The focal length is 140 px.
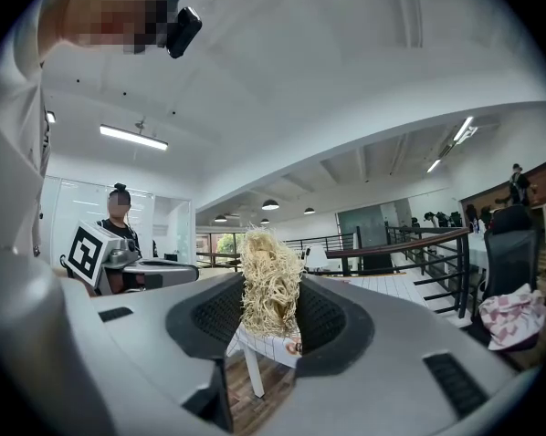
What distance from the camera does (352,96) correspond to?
1.236m

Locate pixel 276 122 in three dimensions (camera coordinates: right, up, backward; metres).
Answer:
(0.053, 1.574, -1.983)

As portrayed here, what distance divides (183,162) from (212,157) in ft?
2.825

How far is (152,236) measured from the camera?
2445 mm

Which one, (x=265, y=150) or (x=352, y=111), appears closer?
(x=352, y=111)

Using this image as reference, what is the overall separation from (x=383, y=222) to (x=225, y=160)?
715.8cm

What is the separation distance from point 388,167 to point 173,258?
8.575 metres

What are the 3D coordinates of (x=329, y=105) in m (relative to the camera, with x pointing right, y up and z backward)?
(0.761, 1.503, -1.439)

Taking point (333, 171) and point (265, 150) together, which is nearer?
point (265, 150)

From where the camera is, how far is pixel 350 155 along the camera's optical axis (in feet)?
13.487

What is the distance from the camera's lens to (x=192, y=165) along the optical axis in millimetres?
3343

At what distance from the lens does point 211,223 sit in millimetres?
6306

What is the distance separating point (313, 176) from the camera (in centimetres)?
551.3

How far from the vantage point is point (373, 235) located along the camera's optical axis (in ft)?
19.345

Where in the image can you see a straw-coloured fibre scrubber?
(270, 279)

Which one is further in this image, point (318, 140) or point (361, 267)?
point (361, 267)

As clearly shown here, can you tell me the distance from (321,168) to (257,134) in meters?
3.400

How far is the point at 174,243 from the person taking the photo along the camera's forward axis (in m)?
3.737
